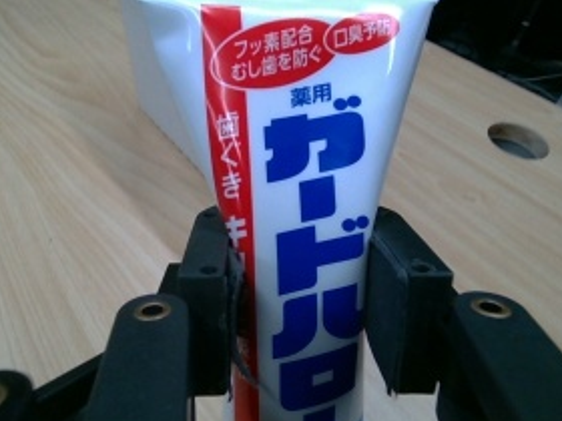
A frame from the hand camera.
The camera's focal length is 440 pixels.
Q: At what distance from the camera does the point at [167, 141] appear?
A: 32.9 centimeters
Q: At what distance from the camera does the point at [9, 89] appear?
A: 35.4 centimeters
Q: At what distance from the camera does the point at [169, 167] appear?
A: 31.0 centimeters
Q: At what distance from the camera does the point at [39, 297] appear?
A: 22.9 centimeters
Q: At what distance from the camera does the point at [271, 403] appear?
A: 9.3 centimeters
Q: At what distance from the camera does the point at [476, 319] appear?
A: 6.7 centimeters
